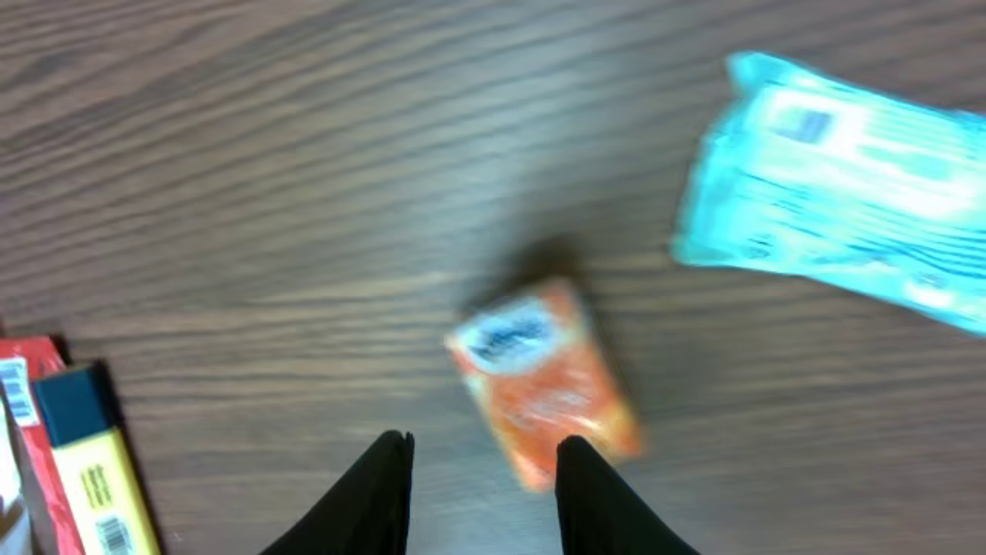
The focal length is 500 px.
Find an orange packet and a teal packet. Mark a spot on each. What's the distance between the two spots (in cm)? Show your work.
Orange packet: at (543, 387), depth: about 19.2 cm
Teal packet: at (837, 195), depth: about 17.2 cm
Difference in the image plane: about 12.3 cm
Depth difference = 19.2 - 17.2 = 2.0 cm
Straight-line distance = sqrt(difference in the image plane^2 + depth difference^2) = sqrt(12.3^2 + 2.0^2) = 12.5 cm
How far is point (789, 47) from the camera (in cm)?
18.4
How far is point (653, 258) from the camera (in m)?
0.204
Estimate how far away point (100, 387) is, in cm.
23.5
